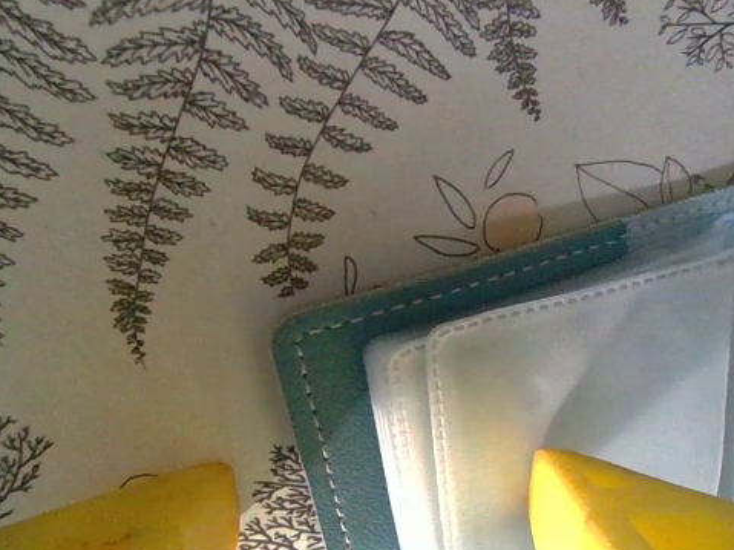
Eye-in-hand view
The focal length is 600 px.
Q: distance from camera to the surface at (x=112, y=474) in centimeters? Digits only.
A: 8.8
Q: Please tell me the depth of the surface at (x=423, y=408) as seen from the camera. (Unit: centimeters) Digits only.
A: 8.3
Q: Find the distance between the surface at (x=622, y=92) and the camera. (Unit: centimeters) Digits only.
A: 9.3
